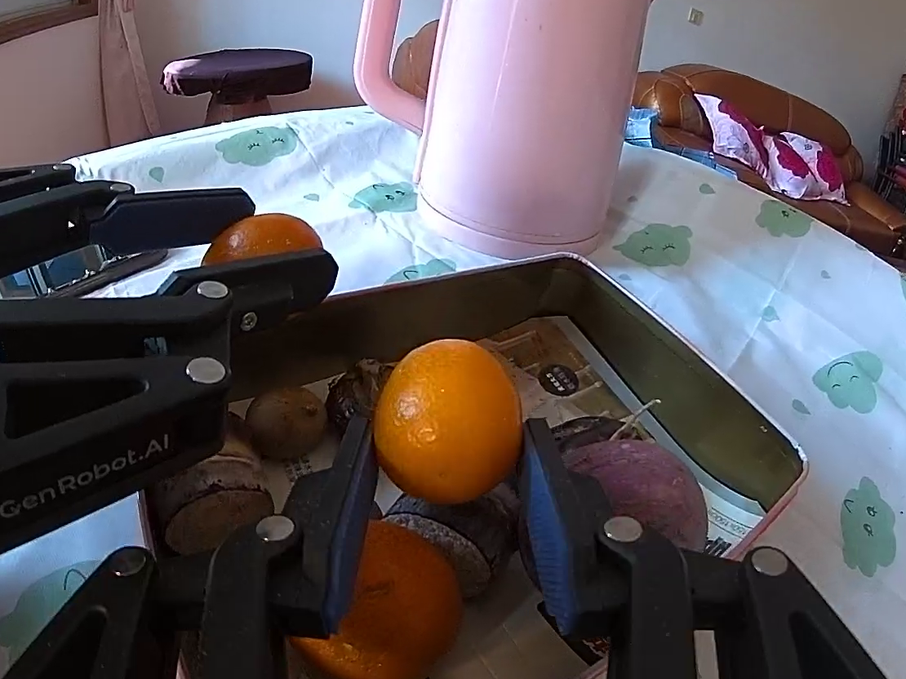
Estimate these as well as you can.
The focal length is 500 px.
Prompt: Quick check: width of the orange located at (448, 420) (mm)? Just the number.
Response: 34

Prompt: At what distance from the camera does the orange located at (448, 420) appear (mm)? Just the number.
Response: 105

